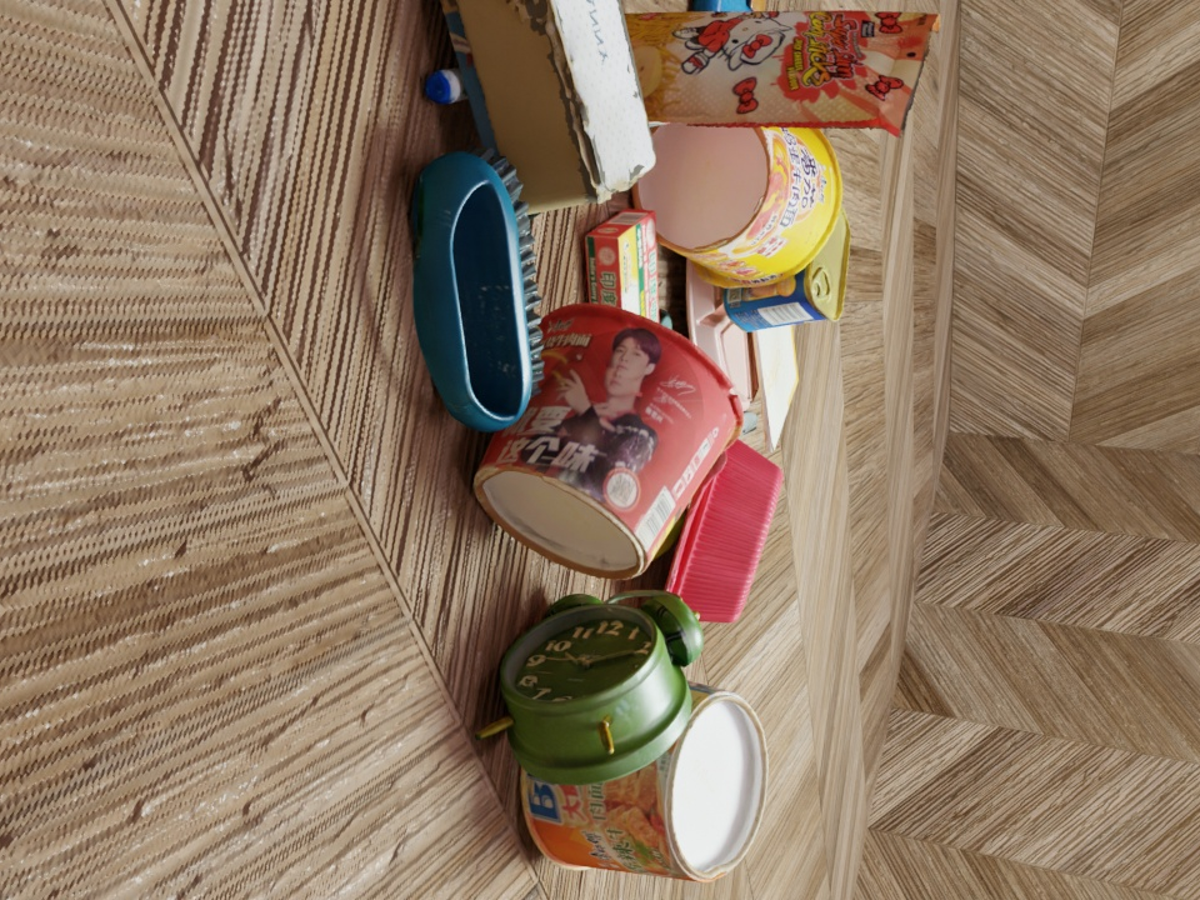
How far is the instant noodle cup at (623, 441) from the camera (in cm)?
65.5
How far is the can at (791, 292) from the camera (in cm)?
92.6
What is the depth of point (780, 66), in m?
0.684
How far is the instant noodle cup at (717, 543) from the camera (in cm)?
94.6
